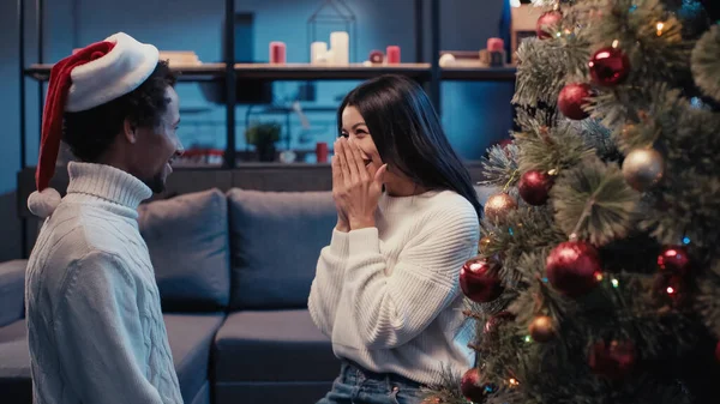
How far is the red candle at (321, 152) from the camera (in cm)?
385.7
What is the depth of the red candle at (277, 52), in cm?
377.7
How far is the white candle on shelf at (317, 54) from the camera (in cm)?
376.2
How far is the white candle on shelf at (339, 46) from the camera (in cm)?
377.0
